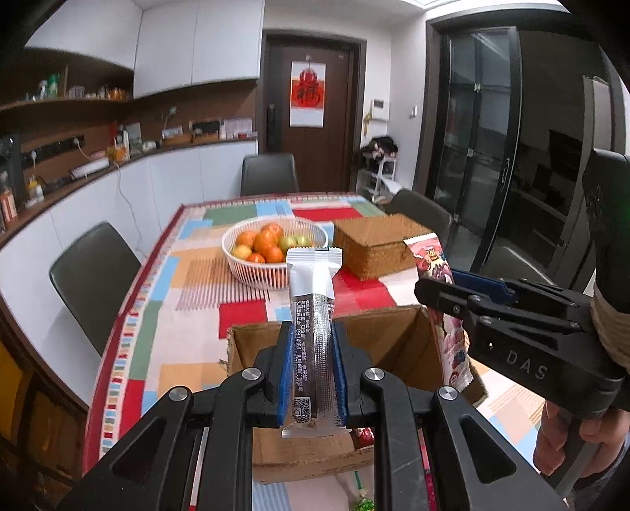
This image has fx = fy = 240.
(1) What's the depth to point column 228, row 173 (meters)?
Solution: Approximately 1.695 m
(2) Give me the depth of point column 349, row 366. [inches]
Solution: Approximately 3.2 in
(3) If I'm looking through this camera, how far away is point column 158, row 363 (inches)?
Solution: Approximately 13.1 in
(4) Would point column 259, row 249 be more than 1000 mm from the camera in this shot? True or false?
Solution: False
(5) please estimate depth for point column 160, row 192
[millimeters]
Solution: Approximately 1593 mm
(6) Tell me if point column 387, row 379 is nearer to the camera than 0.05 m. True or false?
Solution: False
